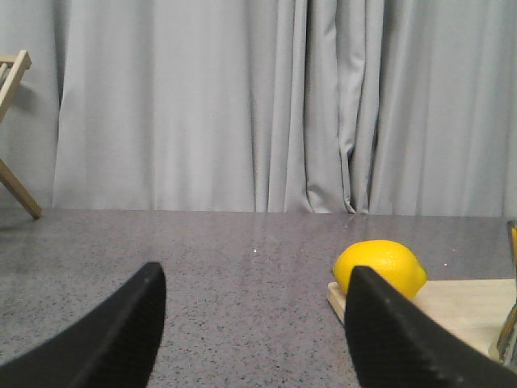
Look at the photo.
Which direction, right or left as seen in the image, should the jigger be nudged to get it farther from the yellow lemon?
A. right
B. left
A.
Turn this picture upside down. Is the jigger then on the left or right of the yellow lemon?
A. left
B. right
A.
